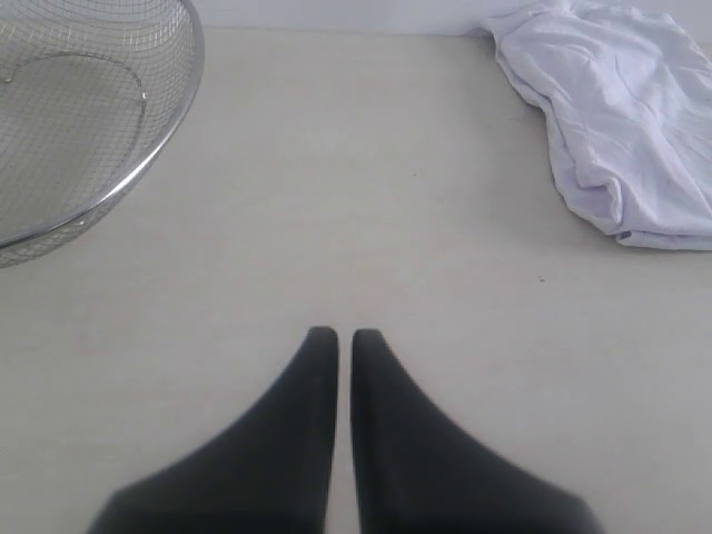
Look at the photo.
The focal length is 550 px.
Taking pixel (480,393) as the reference, how far behind it is pixel (357,224) in depth (centimeters)?
=> Approximately 7.4 cm.
Tell me how far into the scene pixel (382,314) sits, measured from the camera. Report lengths in centimeters.
=> 34.9 cm or so.
Is pixel (589,496) at a shallower depth than pixel (379,122)? Answer yes or no.
=> Yes
Estimate how far from the lens pixel (399,125) is. Report lengths in centimeters.
=> About 48.7 cm.
From the camera, how far is pixel (490,386) (centimeters)?
=> About 32.7 cm.
